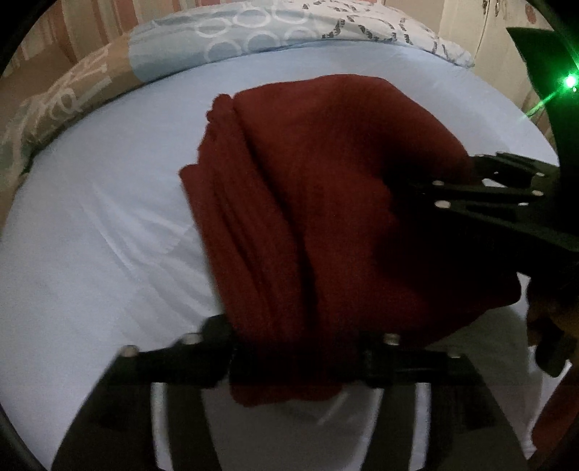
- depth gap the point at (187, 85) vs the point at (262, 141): 19.9 centimetres
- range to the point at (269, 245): 12.0 centimetres
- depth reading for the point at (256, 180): 13.6 centimetres
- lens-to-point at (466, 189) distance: 8.8 centimetres
